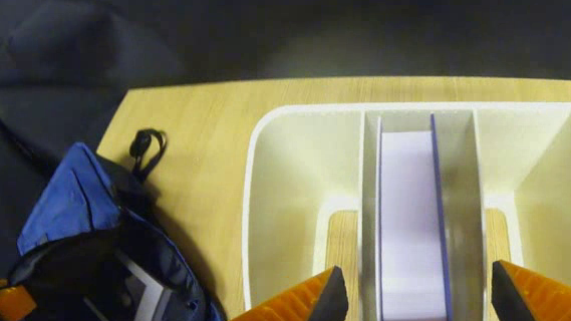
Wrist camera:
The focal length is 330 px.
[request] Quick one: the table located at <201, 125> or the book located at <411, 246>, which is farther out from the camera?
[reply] table
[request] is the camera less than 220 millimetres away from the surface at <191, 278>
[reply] No
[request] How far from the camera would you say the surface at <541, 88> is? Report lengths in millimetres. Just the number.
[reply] 338
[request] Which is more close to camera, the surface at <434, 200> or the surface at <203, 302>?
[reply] surface at <434, 200>
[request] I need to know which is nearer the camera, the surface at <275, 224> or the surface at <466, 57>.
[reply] surface at <275, 224>
